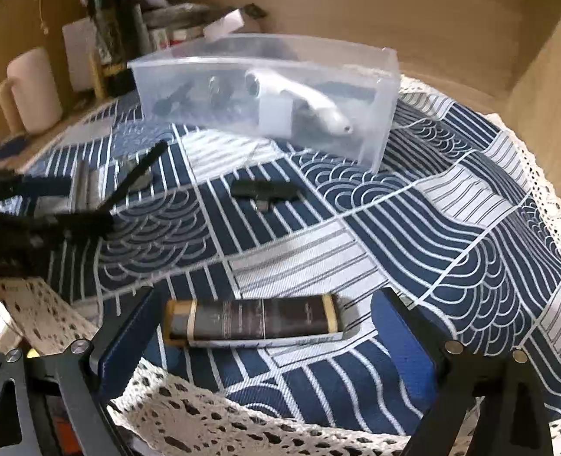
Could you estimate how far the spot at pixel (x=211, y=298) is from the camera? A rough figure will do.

5 inches.

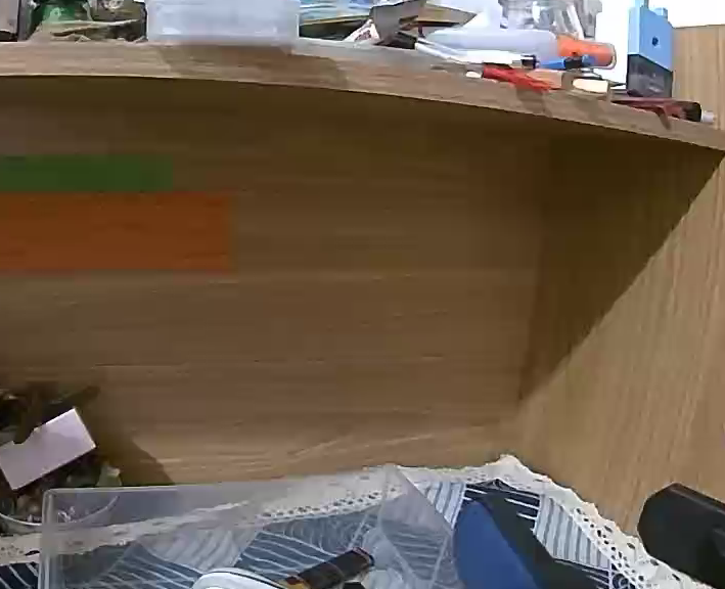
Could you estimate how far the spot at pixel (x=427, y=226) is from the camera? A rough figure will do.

22 inches.

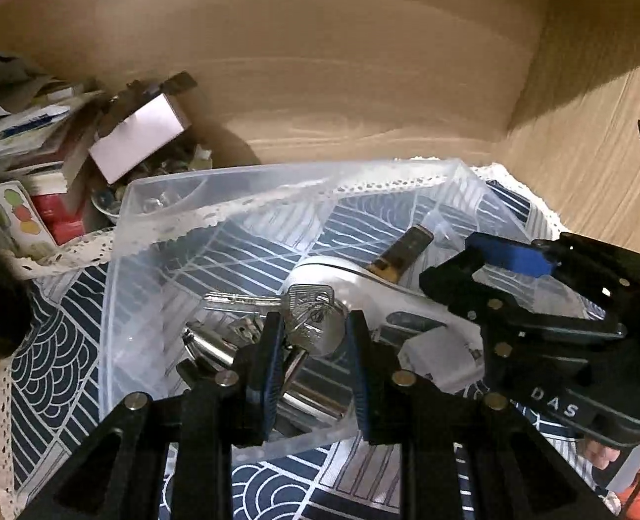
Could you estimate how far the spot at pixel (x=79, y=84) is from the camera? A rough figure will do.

6 inches.

